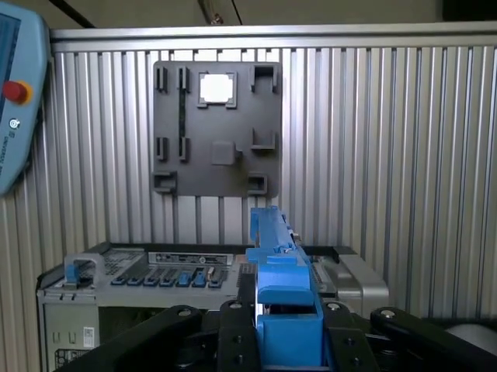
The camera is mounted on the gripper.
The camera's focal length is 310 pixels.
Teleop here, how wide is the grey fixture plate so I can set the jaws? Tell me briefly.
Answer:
20.6 centimetres or so.
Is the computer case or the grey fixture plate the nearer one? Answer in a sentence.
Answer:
The grey fixture plate is closest.
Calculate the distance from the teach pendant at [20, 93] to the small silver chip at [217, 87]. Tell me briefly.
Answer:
Around 29.4 centimetres.
